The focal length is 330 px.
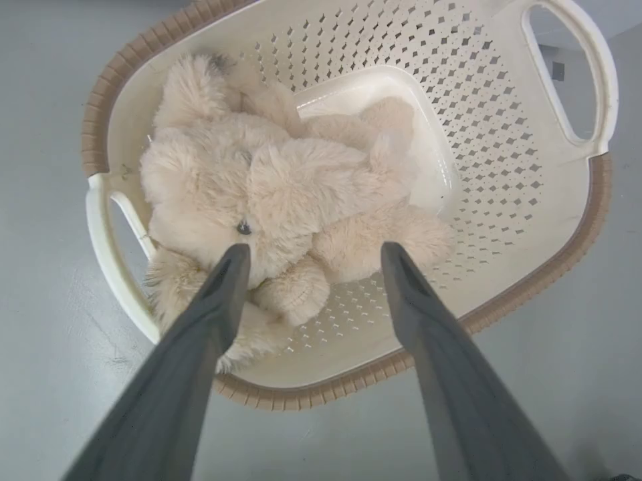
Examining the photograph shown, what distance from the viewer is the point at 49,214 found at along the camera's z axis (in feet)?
1.049

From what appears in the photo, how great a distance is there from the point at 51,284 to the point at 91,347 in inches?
2.96

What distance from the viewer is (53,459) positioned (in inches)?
13.34

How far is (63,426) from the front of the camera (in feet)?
1.104

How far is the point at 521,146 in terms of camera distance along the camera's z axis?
0.256 meters

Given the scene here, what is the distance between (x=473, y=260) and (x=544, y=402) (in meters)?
0.251

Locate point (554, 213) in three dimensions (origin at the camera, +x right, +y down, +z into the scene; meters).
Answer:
(0.168, -0.019, 0.231)

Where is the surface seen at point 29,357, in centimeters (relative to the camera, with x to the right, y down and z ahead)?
(-30.0, 12.0, 33.0)

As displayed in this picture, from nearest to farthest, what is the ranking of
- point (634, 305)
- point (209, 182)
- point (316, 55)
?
point (209, 182) → point (316, 55) → point (634, 305)

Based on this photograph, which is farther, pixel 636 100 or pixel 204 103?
pixel 636 100

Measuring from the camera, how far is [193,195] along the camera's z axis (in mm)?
171

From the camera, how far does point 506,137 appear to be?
266mm

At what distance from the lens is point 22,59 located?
0.304m

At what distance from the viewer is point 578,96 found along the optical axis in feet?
1.157

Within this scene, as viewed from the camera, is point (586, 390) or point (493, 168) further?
point (586, 390)

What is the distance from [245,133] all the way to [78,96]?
0.246 m

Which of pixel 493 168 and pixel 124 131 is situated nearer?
pixel 124 131

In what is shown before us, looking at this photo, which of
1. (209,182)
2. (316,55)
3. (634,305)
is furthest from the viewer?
(634,305)

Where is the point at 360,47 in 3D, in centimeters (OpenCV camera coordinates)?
(3.3, -16.4, 27.0)

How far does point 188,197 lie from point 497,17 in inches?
9.37

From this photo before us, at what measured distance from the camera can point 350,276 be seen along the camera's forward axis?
0.254 metres

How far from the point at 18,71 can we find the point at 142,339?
0.292 meters

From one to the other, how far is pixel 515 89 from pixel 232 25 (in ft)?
0.679
